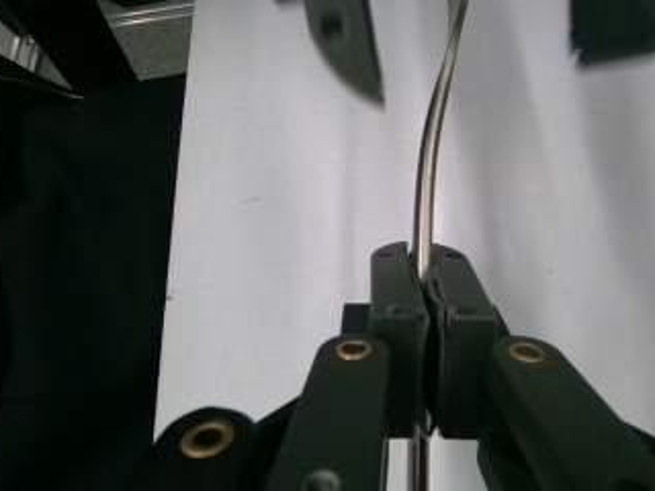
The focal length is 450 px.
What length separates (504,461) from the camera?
0.07m

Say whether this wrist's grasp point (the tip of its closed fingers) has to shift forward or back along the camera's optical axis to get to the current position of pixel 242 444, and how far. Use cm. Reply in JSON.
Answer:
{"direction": "back", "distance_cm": 5.5}

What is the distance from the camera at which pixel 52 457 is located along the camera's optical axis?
9.31 inches

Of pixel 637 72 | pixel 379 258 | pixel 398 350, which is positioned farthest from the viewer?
pixel 637 72

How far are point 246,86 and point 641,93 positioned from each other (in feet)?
0.52

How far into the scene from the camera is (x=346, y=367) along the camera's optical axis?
0.07 metres

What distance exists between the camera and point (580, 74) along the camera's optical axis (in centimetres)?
16.9

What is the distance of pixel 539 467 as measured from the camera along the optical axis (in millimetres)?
51

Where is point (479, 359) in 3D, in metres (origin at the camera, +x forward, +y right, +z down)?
(0.073, 0.026, 0.019)

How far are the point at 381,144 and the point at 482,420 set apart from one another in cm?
12.1

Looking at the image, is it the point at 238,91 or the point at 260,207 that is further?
the point at 238,91

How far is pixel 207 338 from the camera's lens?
161 mm

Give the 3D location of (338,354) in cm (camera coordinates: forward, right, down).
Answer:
(7.0, 0.2, 1.7)

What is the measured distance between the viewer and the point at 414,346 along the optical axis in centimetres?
7.5

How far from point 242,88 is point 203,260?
0.08 meters

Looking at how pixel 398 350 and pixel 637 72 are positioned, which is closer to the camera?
pixel 398 350

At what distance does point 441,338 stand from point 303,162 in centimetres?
11.5

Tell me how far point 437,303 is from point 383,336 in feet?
0.04

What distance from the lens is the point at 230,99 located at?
195mm

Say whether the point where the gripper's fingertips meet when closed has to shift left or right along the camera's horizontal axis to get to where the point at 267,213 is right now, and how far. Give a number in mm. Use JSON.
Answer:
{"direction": "left", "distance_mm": 42}

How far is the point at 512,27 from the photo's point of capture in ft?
0.60

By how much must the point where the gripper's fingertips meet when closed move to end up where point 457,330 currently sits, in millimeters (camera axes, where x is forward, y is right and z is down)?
(-39, 2, 8)

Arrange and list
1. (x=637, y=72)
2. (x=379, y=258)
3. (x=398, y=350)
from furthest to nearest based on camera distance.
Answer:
1. (x=637, y=72)
2. (x=379, y=258)
3. (x=398, y=350)

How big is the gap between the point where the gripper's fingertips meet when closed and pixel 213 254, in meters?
0.09

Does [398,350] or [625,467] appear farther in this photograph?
[398,350]

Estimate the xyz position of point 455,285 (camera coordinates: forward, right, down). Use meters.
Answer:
(0.083, 0.024, 0.008)

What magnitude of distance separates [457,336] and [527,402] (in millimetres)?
17
